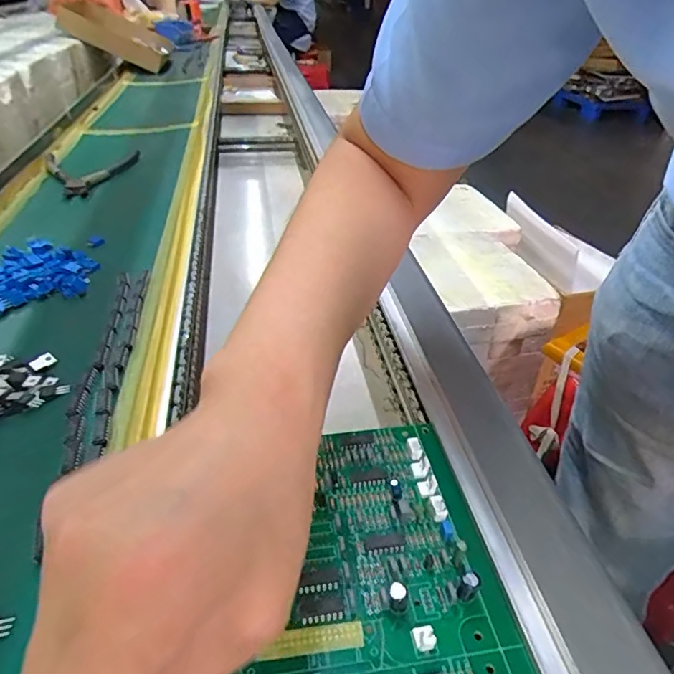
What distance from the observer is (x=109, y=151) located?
0.741 m

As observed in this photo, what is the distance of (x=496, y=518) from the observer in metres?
0.246

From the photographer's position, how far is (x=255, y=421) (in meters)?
0.166

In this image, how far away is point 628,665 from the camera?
0.189m

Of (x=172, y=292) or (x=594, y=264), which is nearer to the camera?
(x=172, y=292)

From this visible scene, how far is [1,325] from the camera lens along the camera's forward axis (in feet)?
1.216

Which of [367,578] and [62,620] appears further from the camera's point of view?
[367,578]

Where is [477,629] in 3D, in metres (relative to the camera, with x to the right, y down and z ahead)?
(0.058, 0.120, 0.208)

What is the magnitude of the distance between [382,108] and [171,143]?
55.6cm

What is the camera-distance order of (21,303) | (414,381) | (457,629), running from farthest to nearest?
1. (21,303)
2. (414,381)
3. (457,629)

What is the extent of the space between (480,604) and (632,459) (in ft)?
1.125

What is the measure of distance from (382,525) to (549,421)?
2.206 ft

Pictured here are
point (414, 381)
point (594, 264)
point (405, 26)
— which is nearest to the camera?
point (405, 26)

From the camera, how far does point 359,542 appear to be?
9.32 inches

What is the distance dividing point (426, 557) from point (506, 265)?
2.592 feet

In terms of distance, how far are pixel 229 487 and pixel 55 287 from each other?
1.066 ft

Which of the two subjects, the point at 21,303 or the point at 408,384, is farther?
the point at 21,303

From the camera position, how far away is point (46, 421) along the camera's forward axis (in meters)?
0.287

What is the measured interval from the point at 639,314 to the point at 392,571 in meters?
0.314

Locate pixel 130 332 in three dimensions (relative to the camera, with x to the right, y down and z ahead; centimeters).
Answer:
(-13.6, -0.3, 33.3)

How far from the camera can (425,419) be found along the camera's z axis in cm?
30.8

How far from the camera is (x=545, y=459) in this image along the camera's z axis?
809 mm

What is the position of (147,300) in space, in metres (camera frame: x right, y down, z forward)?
(-0.139, -0.027, 0.370)
